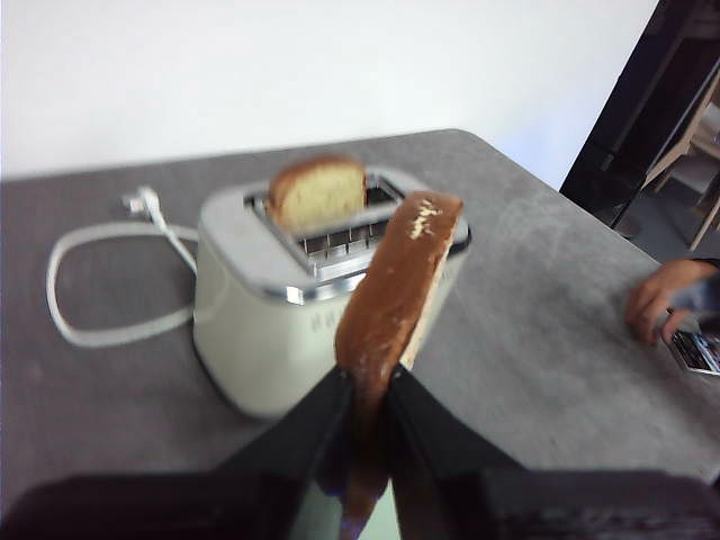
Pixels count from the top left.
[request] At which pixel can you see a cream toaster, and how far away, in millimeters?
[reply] (270, 327), 401 mm
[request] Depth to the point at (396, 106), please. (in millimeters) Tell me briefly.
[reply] The camera sees the point at (396, 106) at a depth of 1049 mm.
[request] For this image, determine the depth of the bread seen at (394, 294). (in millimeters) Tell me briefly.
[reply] The z-distance from the camera to the bread seen at (394, 294) is 117 mm.
